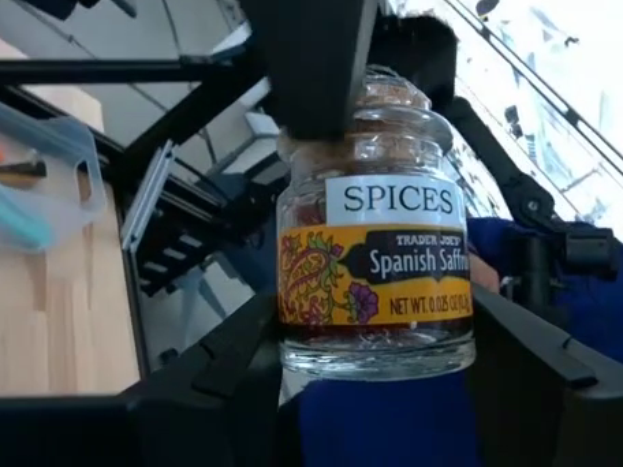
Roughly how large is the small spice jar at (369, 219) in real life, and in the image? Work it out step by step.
True size ≈ 5.1 cm
Opposite edges: (362, 95), (379, 380)
Size in the image = √((379 − 362)² + (380 − 95)²) = 286 px
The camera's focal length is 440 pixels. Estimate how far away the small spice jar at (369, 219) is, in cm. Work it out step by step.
Distance = focal length × true size ÷ size in the image = 440 × 5.1 ÷ 286 = 7.8 cm
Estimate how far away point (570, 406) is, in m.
0.058
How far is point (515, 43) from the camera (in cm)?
389.4
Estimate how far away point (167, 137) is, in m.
0.578
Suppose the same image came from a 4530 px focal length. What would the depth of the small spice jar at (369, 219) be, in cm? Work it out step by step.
Distance = focal length × true size ÷ size in the image = 4530 × 5.1 ÷ 286 = 80.8 cm
